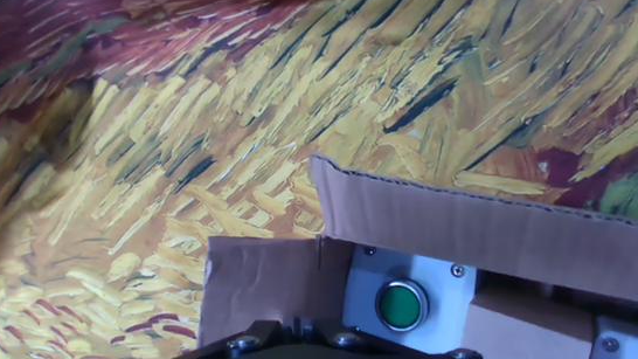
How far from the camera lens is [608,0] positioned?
351mm

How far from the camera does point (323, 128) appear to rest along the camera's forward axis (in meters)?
0.417

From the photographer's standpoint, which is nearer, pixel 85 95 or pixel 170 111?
pixel 170 111

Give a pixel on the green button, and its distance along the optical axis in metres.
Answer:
(400, 305), 0.304 metres

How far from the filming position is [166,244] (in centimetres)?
46.4

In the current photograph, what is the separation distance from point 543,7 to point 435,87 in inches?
3.42

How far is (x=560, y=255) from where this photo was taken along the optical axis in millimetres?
210

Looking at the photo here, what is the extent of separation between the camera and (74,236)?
500mm

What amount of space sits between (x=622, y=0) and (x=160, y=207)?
384mm

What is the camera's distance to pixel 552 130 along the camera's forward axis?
36.0cm

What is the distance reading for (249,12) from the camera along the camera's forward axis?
17.42 inches

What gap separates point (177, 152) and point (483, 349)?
0.303m

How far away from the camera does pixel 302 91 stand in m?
0.424

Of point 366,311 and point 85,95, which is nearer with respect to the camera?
point 366,311

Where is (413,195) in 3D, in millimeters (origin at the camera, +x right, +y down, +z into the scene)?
(37, 7, 211)

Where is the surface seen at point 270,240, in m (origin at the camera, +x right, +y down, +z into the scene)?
(-0.024, 0.030, 0.262)

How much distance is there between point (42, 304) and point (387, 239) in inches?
16.29

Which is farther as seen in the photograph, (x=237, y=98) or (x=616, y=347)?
(x=237, y=98)
